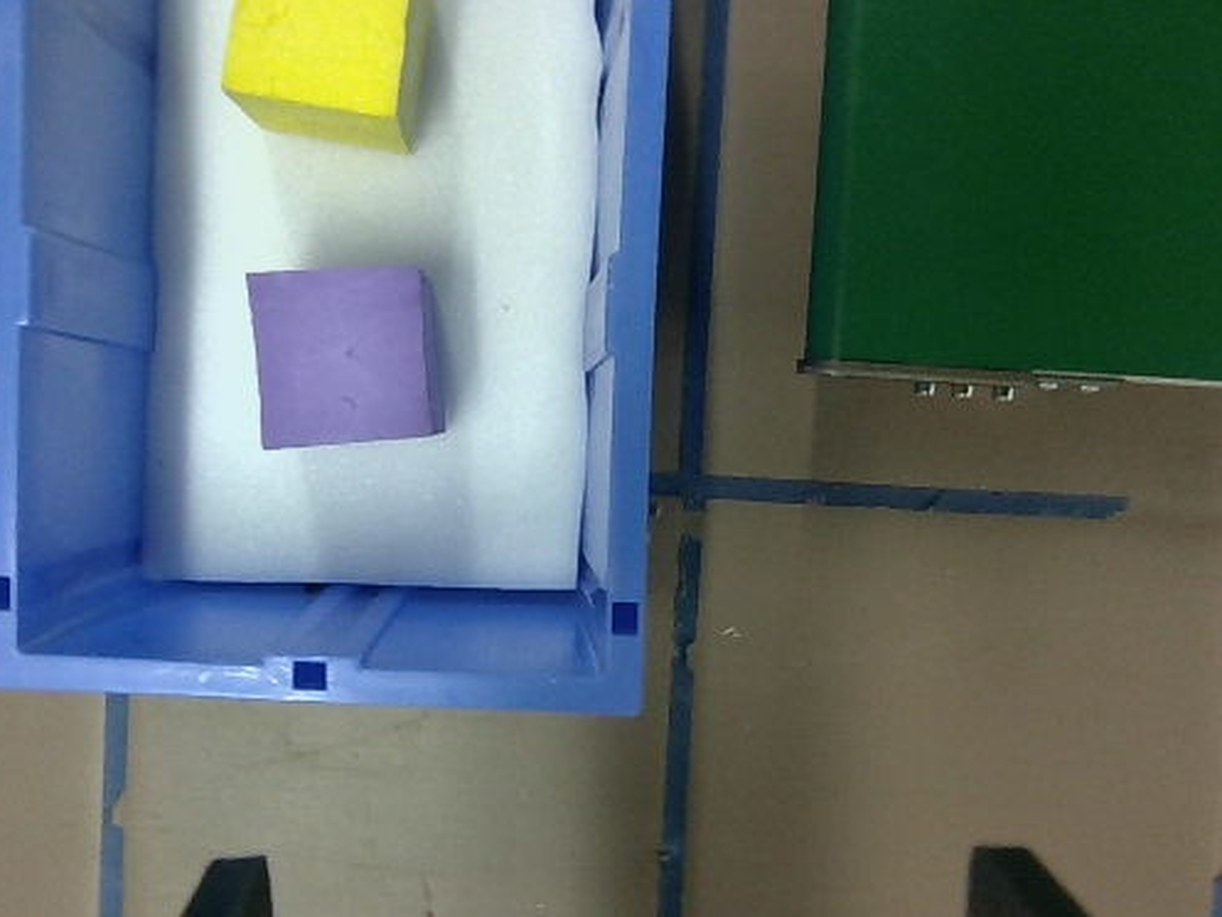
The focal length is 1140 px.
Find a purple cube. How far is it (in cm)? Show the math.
Pixel: (345, 355)
Edge pixels: (338, 269), (352, 443)
Size in pixels = sqrt((352 - 338)^2 + (443 - 269)^2) = 175 px
Actual size: about 5.8 cm
Distance from the camera = focal length * actual size / size in pixels = 1140 * 5.8 / 175 = 37.8 cm
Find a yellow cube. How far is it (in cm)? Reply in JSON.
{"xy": [325, 20], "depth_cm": 37.3}
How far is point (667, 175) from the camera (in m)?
0.466
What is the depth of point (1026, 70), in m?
0.393
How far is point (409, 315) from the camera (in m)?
0.377
